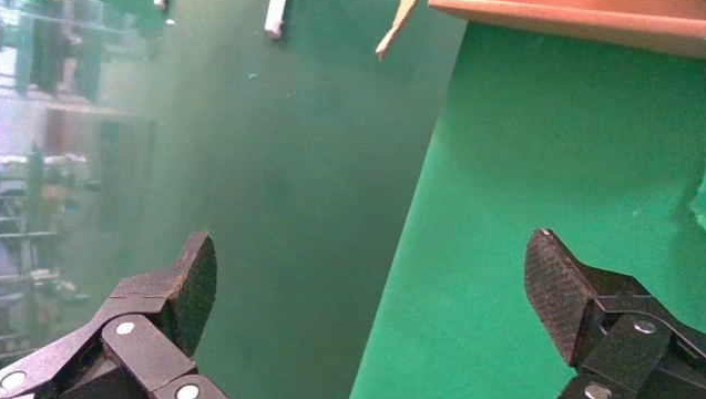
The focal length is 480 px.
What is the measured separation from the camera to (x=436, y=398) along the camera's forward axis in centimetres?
37.0

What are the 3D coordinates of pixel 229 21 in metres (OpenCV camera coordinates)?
(-0.475, -0.684, 1.870)

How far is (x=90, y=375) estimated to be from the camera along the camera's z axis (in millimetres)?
95

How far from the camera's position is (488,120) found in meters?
0.33

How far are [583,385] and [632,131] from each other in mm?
234

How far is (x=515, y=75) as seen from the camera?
319 millimetres

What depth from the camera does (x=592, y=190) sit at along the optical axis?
0.29 m

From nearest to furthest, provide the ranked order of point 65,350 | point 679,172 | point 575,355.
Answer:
point 65,350 < point 575,355 < point 679,172

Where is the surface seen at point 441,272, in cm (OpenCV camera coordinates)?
(6.6, 5.5, 36.3)

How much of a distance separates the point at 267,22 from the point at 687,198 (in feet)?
5.39

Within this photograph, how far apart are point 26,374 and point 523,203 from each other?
29.0 cm

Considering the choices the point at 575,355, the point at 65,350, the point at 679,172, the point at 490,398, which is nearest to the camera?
the point at 65,350

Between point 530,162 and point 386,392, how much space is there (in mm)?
226

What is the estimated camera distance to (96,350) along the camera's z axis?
0.334ft

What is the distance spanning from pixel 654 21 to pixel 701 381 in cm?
17.5

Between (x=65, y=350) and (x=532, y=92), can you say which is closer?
(x=65, y=350)

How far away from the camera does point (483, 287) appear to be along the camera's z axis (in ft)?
1.11

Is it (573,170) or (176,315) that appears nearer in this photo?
(176,315)

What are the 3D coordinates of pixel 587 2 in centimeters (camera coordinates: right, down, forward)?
(13.5, -11.3, 28.4)

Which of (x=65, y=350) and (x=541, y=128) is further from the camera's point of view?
(x=541, y=128)

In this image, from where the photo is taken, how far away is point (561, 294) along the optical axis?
0.13m

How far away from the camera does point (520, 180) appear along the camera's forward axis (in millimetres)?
320

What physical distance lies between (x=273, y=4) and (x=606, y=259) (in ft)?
5.32
